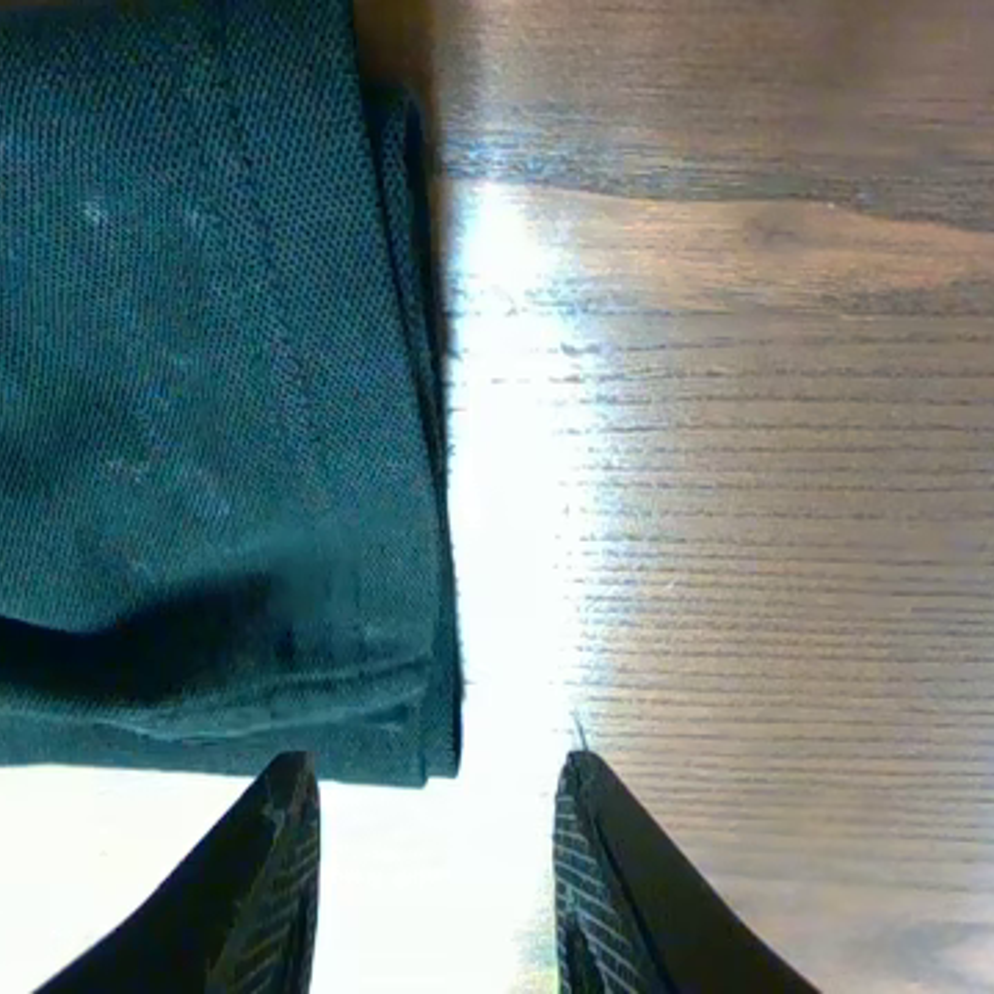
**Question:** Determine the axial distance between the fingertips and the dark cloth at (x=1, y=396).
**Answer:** 2.2 inches

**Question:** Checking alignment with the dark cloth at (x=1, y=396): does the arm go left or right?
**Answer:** left

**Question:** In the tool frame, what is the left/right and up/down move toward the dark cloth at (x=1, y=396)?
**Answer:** 2.6 inches to the left; 1.1 inches up

